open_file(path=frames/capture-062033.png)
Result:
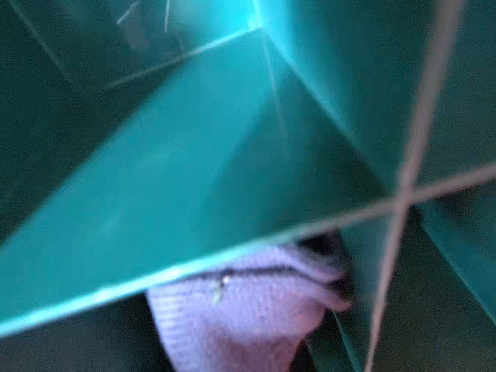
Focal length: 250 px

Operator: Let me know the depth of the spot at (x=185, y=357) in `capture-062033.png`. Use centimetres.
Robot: 6 centimeters
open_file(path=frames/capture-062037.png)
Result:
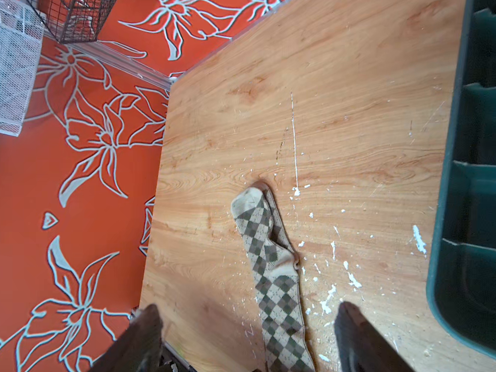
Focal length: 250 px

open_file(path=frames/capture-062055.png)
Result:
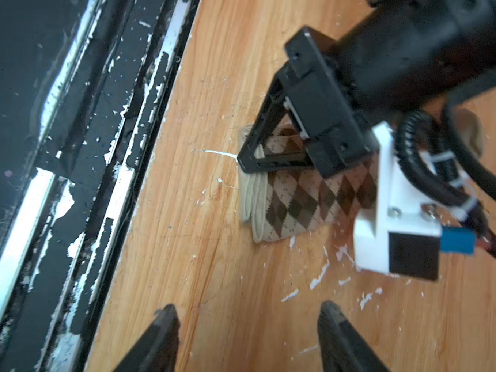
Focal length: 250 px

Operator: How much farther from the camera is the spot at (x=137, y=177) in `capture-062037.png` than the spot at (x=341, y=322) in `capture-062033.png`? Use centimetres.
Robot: 74 centimeters
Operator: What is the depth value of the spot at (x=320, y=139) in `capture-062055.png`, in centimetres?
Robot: 13 centimeters
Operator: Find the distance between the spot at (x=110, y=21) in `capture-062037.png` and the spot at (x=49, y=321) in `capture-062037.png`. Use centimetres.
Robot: 75 centimeters
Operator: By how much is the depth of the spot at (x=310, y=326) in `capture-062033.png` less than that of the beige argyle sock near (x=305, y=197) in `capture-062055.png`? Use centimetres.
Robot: 16 centimeters
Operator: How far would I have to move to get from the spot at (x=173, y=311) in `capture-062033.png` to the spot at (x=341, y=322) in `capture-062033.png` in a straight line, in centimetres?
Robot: 5 centimeters
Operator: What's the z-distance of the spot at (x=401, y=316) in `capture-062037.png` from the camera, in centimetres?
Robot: 27 centimeters
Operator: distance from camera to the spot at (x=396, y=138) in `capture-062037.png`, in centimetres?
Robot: 30 centimeters
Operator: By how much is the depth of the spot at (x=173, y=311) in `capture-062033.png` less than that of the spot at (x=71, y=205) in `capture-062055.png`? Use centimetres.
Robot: 12 centimeters
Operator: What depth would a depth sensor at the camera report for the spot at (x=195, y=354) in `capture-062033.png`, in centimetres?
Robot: 6 centimeters
